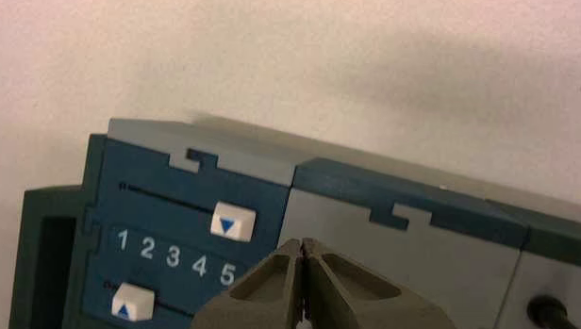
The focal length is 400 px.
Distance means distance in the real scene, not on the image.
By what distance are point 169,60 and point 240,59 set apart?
2.08 inches

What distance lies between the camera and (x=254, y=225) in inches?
7.40

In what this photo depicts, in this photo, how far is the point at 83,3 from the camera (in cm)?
29.7

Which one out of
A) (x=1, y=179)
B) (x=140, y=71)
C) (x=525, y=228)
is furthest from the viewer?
(x=1, y=179)

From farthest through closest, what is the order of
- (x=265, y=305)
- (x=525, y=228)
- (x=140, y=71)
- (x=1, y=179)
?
(x=1, y=179) > (x=140, y=71) > (x=525, y=228) > (x=265, y=305)

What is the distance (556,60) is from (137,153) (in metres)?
0.235

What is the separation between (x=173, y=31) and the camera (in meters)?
0.283

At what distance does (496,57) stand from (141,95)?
234 millimetres

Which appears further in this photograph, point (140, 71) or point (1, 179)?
point (1, 179)

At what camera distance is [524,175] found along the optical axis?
0.788ft

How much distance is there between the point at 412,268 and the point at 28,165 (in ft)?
1.004

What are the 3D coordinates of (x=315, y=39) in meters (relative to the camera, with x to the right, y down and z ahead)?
(0.016, -0.080, 0.262)

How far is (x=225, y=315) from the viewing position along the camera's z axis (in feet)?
0.254

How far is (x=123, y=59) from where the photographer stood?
0.293 m

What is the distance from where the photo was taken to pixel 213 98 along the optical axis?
0.918 feet

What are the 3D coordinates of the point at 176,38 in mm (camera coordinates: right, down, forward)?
(-80, -88, 283)

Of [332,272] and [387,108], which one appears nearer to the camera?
[332,272]

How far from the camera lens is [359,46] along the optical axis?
0.256 metres

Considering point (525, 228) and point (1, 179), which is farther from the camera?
point (1, 179)

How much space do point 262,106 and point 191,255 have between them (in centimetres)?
11.8

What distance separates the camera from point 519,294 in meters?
0.165

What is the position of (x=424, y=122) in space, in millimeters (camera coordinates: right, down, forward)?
(82, -26, 251)

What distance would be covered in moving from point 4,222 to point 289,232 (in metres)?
0.282
